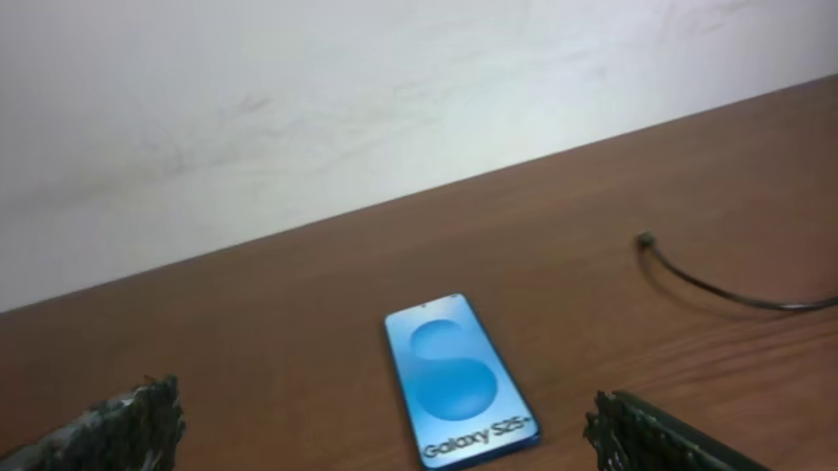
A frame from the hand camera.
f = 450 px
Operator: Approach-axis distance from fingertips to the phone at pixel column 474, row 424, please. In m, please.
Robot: about 0.136 m
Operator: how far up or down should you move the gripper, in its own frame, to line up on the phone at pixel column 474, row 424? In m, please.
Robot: 0.151 m down
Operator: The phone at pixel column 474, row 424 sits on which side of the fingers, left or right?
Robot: right
